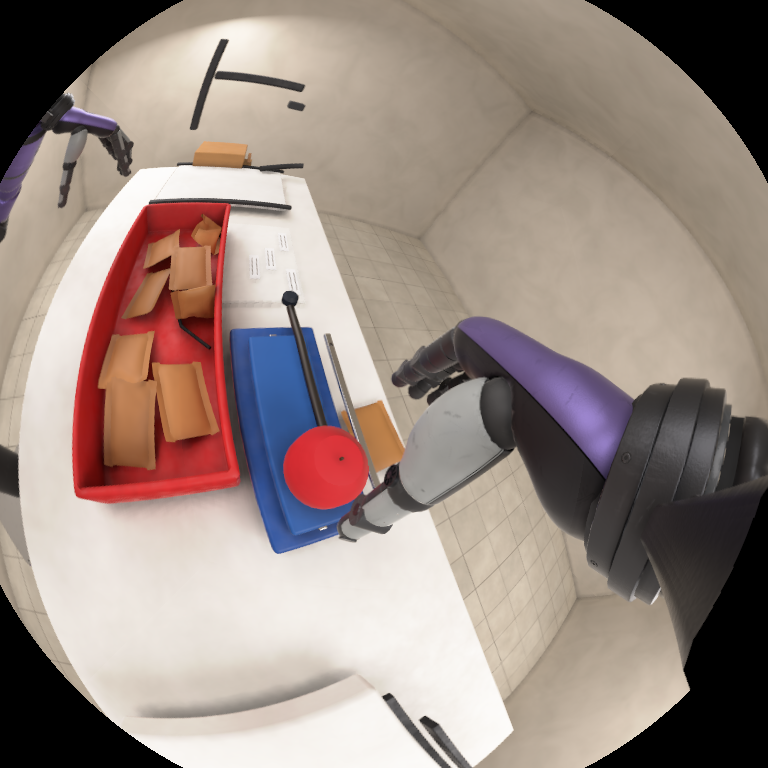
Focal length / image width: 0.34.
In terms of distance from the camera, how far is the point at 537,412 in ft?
0.304

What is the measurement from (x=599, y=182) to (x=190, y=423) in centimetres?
330.9

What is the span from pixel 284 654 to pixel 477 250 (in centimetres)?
349.0

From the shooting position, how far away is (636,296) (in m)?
1.398

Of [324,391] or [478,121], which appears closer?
[324,391]

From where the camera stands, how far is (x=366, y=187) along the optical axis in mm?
2377

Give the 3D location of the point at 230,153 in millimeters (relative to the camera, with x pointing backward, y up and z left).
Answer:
(-836, 1241, 827)

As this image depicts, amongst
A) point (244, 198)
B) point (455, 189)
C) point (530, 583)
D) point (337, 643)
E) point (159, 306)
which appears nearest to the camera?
point (337, 643)

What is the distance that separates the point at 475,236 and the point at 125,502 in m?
3.526

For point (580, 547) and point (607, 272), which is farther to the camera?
point (580, 547)

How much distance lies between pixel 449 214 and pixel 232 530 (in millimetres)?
3782

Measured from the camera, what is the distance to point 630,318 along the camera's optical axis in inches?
58.46

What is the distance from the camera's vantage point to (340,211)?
2.588 m

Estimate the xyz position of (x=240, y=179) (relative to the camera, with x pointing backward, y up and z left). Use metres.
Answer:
(-0.896, 1.040, 0.729)

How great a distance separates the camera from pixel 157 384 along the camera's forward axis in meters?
0.398

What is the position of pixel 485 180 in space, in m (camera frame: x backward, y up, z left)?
(-2.366, 2.511, -1.252)

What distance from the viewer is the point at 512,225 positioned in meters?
2.266

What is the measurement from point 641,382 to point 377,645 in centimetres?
254.2

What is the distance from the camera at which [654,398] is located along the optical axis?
0.056 metres

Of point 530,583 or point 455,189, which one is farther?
point 455,189

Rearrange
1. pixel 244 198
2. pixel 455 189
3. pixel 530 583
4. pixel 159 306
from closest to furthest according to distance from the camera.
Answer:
pixel 159 306, pixel 244 198, pixel 530 583, pixel 455 189

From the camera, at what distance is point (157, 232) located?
56.9cm

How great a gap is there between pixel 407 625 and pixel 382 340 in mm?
1795
